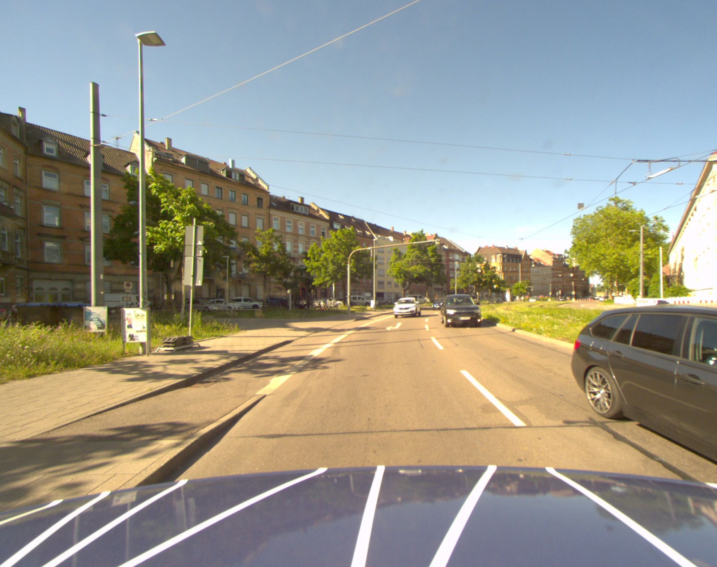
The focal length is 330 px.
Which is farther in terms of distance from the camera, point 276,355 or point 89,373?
point 276,355

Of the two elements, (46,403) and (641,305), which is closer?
(46,403)

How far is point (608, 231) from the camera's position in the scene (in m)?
49.9

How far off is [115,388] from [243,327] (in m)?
12.7

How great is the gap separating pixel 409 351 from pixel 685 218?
189ft

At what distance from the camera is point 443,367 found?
24.9ft

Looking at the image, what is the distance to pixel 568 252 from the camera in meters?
53.7

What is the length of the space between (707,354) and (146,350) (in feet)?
36.2

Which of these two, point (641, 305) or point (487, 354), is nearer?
point (487, 354)

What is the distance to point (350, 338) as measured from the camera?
14.0 metres

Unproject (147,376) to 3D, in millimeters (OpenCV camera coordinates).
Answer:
(-4463, 2011, 7291)

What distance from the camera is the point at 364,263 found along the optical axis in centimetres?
4294

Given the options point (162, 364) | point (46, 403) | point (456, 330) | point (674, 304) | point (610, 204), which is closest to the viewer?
point (46, 403)

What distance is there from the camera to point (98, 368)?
25.5 ft

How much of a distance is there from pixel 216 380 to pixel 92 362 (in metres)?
2.98

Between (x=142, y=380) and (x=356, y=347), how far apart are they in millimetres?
6079

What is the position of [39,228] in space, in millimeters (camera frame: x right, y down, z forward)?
(-31053, -5314, 35176)

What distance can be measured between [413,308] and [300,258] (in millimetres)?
35084

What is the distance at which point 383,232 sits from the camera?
261 feet

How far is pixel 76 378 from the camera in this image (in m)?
7.03

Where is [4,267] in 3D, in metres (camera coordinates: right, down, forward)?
(-28.94, -1.21, 29.51)

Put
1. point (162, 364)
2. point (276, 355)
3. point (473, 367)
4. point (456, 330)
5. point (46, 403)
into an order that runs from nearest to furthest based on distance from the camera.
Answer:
point (46, 403) → point (473, 367) → point (162, 364) → point (276, 355) → point (456, 330)

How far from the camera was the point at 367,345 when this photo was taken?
11984 millimetres
